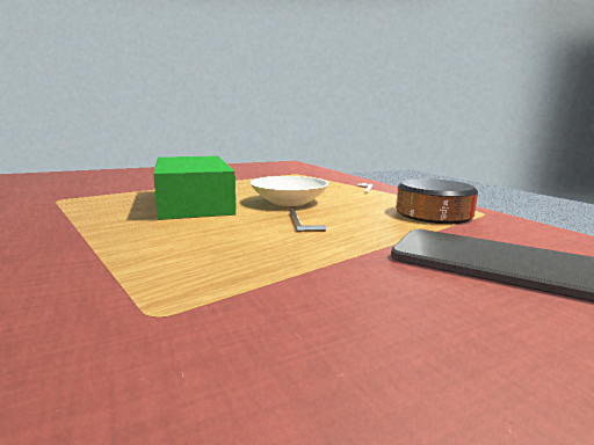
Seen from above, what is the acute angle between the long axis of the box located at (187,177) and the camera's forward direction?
18°
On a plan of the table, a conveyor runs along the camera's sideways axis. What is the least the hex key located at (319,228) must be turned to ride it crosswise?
7°
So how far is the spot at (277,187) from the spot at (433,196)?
0.208 m
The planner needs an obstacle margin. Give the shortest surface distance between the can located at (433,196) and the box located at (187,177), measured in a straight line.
0.182 m
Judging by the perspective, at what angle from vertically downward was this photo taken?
74°
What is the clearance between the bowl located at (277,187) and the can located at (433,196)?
0.083 m
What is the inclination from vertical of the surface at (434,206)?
0°
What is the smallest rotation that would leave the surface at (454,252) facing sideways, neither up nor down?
90°
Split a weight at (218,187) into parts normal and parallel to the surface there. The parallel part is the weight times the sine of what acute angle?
90°
